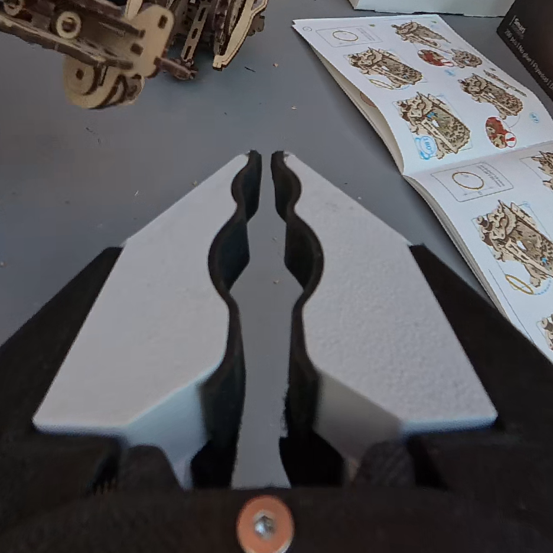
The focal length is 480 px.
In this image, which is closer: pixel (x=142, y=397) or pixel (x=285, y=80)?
Pixel (x=142, y=397).
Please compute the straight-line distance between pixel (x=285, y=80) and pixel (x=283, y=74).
About 0.5 cm.
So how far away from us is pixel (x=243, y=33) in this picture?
About 24.0 cm.
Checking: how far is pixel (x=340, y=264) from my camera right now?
About 9.2 cm.
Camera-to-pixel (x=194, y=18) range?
About 26.8 cm.
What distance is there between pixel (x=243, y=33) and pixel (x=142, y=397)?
About 22.5 cm.
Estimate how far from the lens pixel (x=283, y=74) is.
About 29.1 cm.
